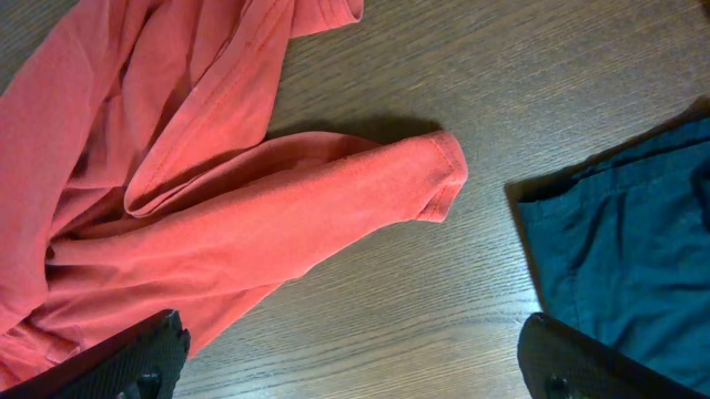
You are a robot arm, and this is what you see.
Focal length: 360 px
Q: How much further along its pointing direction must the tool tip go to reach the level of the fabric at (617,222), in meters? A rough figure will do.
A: 0.11 meters.
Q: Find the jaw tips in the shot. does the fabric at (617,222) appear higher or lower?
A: Higher.
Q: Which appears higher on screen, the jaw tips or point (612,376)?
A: The jaw tips.
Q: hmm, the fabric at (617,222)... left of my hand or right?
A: Right.
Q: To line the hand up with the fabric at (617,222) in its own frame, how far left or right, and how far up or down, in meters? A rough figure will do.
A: Right: 0.15 meters, then down: 0.03 meters.
